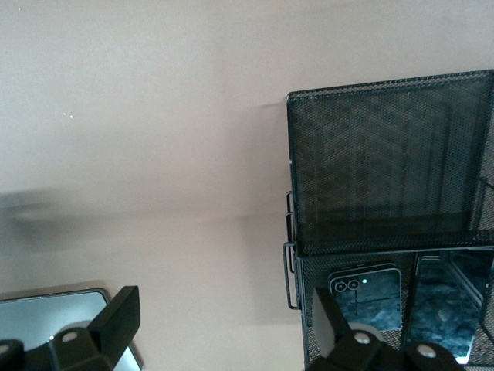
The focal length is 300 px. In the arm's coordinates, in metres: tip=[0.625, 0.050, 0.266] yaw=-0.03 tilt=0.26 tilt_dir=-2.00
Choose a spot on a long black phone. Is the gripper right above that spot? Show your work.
Long black phone: at (448, 305)
Going straight down, the gripper lands at: (258, 162)
Offset right in the picture ≈ 0.205 m
Offset up in the picture ≈ -0.112 m
Picture right, in the arm's axes = (cos(yaw), sin(yaw)) = (cos(-0.03), sin(-0.03)) = (1.000, -0.030)
Picture up, in the arm's axes = (-sin(yaw), cos(yaw)) = (0.030, 1.000)
Move = offset right × picture right + offset up × picture up = 0.205 × (1.000, -0.030) + (-0.112) × (0.030, 1.000) = (0.202, -0.118) m
Goal = tip + move = (0.625, 0.050) + (0.202, -0.118) = (0.827, -0.068) m
Length of the move = √(0.202² + (-0.118)²) = 0.234 m
Lined up (within 0.02 m)? 0.234 ≥ 0.02, so no
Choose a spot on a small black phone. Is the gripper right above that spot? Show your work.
Small black phone: at (367, 290)
Going straight down, the gripper lands at: (258, 162)
Offset right in the picture ≈ 0.120 m
Offset up in the picture ≈ -0.094 m
Picture right, in the arm's axes = (cos(yaw), sin(yaw)) = (cos(-0.03), sin(-0.03)) = (1.000, -0.030)
Picture up, in the arm's axes = (-sin(yaw), cos(yaw)) = (0.030, 1.000)
Move = offset right × picture right + offset up × picture up = 0.120 × (1.000, -0.030) + (-0.094) × (0.030, 1.000) = (0.117, -0.098) m
Goal = tip + move = (0.625, 0.050) + (0.117, -0.098) = (0.742, -0.048) m
Length of the move = √(0.117² + (-0.098)²) = 0.153 m
Lined up (within 0.02 m)? 0.153 ≥ 0.02, so no
